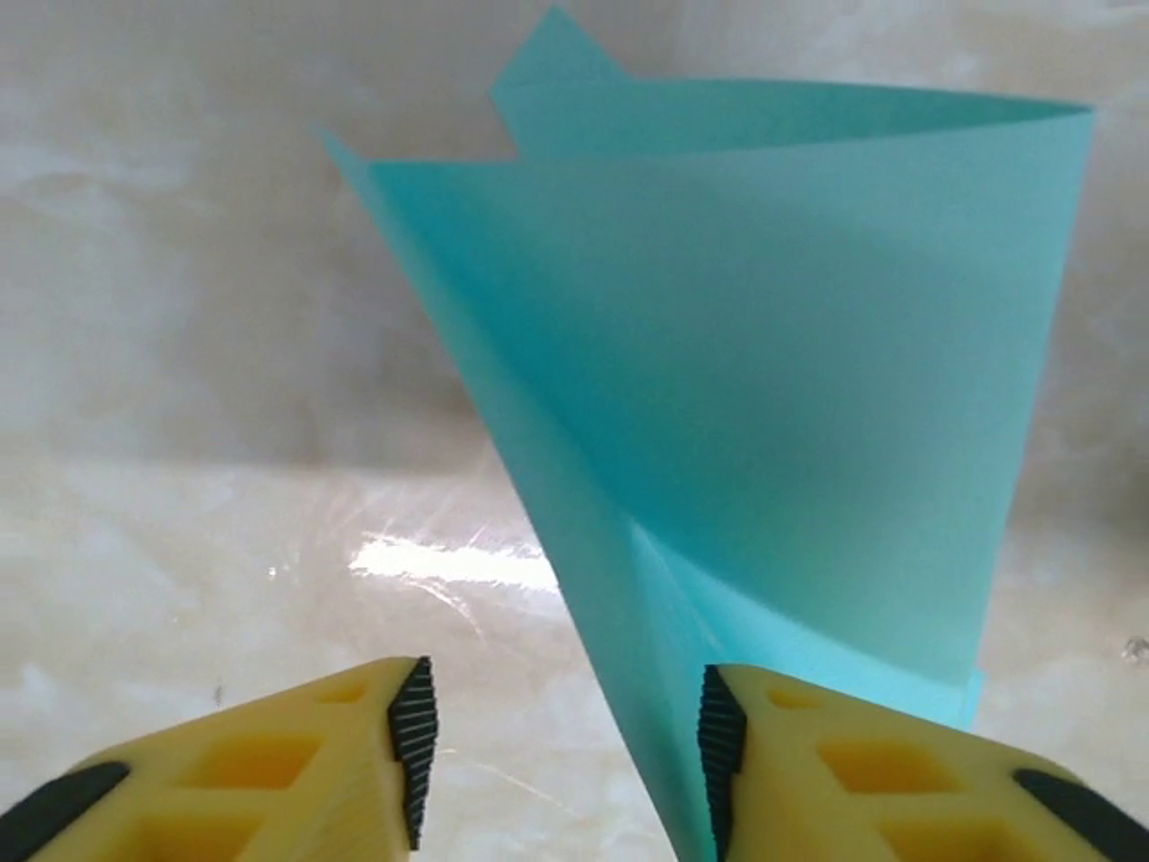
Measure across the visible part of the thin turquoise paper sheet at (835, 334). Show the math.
Physical size ≈ 10.4 cm
Edge pixels: (519, 490), (1072, 218)
Size in pixels = sqrt((1072 - 519)^2 + (490 - 218)^2) = 616 px
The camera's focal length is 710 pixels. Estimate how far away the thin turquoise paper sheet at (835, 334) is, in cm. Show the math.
Distance = focal length * physical size / size in pixels = 710 * 10.4 / 616 = 12.0 cm
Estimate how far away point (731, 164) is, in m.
0.108
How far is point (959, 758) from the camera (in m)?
0.066
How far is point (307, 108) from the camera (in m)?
0.105
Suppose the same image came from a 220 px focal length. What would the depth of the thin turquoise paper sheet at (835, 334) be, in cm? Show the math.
Distance = focal length * physical size / size in pixels = 220 * 10.4 / 616 = 3.7 cm
